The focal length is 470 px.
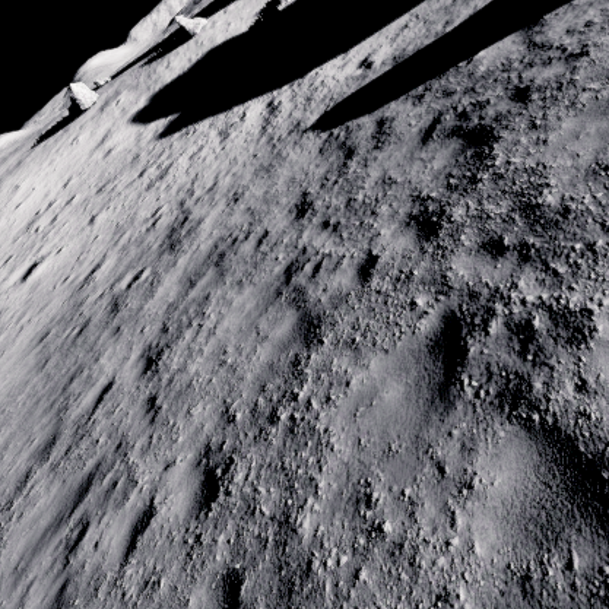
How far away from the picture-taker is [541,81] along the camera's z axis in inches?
275

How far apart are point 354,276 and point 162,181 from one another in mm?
15147

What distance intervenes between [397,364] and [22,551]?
6056 mm

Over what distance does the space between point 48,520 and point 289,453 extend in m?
4.47

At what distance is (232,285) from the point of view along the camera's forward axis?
930 cm

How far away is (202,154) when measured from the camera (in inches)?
767

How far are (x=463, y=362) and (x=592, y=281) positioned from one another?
1337 mm

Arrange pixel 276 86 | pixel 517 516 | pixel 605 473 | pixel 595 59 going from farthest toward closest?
pixel 276 86 > pixel 595 59 > pixel 517 516 > pixel 605 473

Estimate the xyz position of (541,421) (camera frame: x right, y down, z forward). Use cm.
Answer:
(173, 85, 333)

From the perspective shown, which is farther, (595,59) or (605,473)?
(595,59)

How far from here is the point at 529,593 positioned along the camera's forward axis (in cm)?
275

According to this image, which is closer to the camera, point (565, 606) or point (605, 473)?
point (565, 606)

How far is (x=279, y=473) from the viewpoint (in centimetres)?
495

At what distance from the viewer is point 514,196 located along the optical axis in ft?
17.6

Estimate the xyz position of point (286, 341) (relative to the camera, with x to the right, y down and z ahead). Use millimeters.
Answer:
(-204, 466, 6618)

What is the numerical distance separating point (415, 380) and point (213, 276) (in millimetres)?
6669

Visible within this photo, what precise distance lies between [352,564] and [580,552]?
1.67 meters

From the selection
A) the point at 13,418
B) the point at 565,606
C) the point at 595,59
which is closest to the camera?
the point at 565,606

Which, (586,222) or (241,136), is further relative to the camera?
(241,136)

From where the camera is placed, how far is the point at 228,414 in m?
6.37

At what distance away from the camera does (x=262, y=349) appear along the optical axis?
6931 mm

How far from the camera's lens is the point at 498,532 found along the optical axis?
308 centimetres

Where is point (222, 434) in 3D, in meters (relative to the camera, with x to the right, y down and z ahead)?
(-0.95, 1.54, 6.14)
